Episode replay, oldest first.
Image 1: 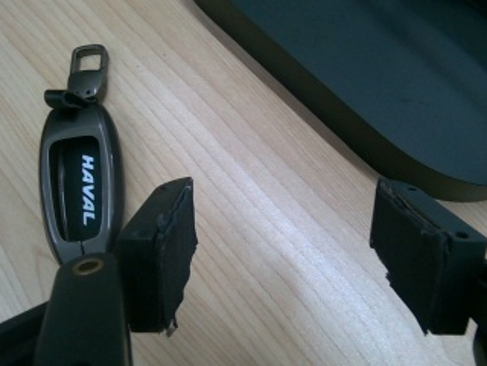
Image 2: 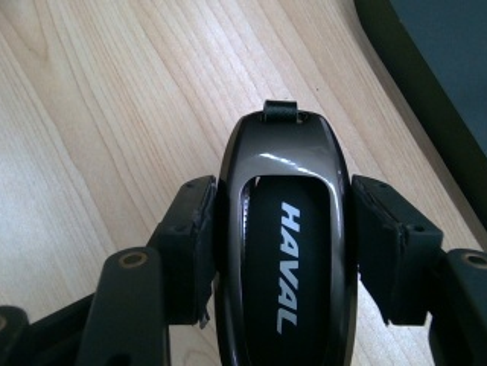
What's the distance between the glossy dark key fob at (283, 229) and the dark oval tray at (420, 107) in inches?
5.2

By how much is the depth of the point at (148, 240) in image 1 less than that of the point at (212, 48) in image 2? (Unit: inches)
4.5

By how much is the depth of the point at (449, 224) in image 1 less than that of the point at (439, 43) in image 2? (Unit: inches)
4.6

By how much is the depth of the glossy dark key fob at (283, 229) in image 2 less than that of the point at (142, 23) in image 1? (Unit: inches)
5.3

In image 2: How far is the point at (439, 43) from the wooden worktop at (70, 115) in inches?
8.3

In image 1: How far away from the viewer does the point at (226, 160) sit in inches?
7.5

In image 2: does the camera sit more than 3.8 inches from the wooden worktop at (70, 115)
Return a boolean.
true

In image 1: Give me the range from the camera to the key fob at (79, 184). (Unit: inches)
6.7

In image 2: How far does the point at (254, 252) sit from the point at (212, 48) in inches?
5.3

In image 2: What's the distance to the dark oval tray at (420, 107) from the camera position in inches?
6.9

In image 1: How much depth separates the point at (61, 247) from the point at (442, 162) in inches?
1.3

